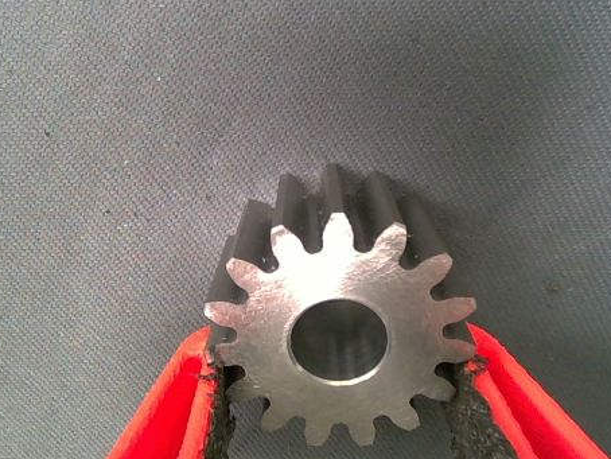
Query: The steel planet gear located at column 339, row 333: less than 20 cm from camera?
Result: Yes
Query: How much farther from the viewer is the point at column 549, row 205 than the point at column 423, row 280?
Result: ~2.1 cm
Query: I'd like the distance from the camera to the point at column 37, row 115.
Result: ~9.1 cm
Query: Estimate the distance from the camera to the point at column 420, row 347.
Result: ~7.9 cm
Query: How far is the point at column 256, row 77 located from the steel planet gear located at column 339, row 333?
Result: ~4.6 cm
